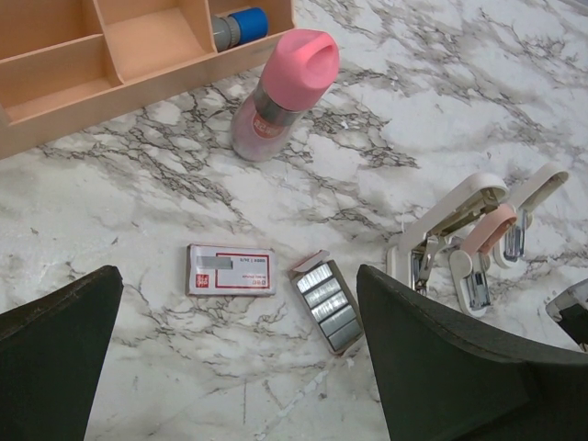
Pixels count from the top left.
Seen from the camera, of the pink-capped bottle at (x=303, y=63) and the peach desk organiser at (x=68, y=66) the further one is the peach desk organiser.
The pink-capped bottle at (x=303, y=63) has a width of 36 millimetres.
